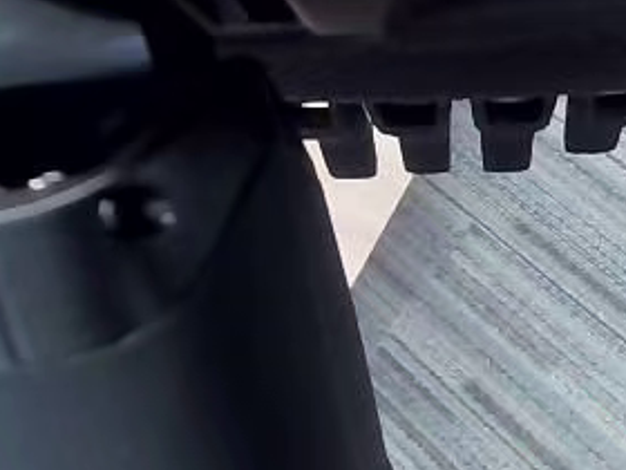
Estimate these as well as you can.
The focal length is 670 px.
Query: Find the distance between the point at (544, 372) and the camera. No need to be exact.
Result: About 0.56 metres.
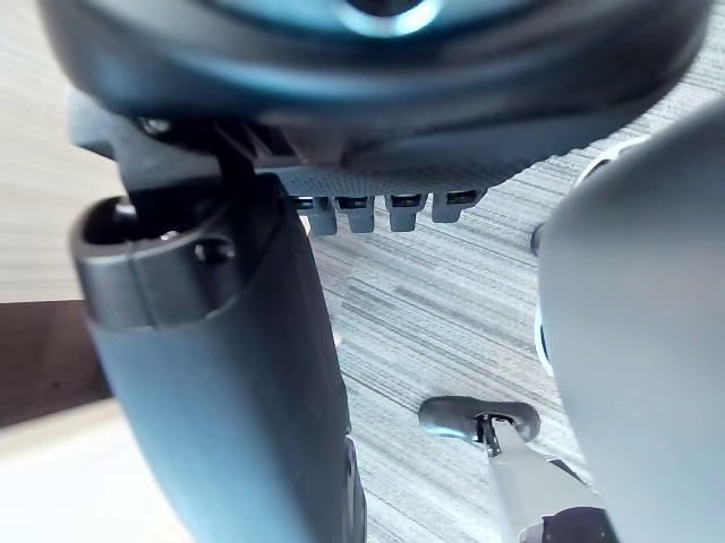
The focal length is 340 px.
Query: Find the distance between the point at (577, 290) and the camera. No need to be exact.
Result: About 0.08 metres.
